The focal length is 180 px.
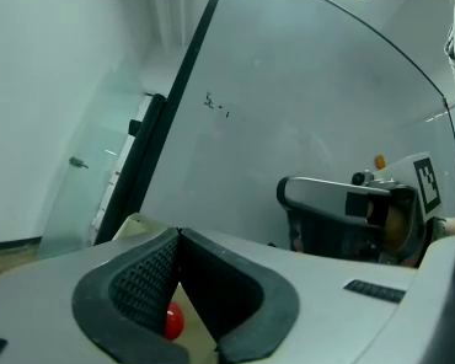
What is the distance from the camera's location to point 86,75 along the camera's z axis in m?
1.32

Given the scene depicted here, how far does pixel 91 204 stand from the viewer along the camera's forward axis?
7.145ft

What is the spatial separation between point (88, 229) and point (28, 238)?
89.7cm

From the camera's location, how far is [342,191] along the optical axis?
15.8 cm

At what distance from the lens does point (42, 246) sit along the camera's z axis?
1.45 m

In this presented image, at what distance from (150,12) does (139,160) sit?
3.06 metres

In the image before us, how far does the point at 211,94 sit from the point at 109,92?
7.406 ft

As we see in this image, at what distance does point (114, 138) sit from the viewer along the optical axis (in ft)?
7.25

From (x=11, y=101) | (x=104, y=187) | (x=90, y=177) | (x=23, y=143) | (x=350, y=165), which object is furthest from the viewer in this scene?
(x=104, y=187)

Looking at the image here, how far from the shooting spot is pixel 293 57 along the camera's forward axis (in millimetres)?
341

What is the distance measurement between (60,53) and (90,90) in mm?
573

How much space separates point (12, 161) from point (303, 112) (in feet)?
6.23

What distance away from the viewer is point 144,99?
8.365 ft

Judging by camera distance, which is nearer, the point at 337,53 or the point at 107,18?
the point at 337,53

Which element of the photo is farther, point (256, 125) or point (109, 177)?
point (109, 177)

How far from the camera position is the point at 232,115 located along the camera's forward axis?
281 millimetres

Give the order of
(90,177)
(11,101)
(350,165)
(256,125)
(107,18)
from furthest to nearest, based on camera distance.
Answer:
1. (90,177)
2. (107,18)
3. (11,101)
4. (350,165)
5. (256,125)

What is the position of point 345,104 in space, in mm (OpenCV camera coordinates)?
(268, -154, 370)

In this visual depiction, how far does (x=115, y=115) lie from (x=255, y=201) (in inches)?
99.05

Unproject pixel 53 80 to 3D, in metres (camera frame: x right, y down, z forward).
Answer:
(-1.443, -0.812, 0.957)

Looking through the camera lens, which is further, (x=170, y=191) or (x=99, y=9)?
(x=99, y=9)

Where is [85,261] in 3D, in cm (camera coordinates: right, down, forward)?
(-5.8, 3.8, 6.5)

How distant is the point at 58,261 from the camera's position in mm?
59
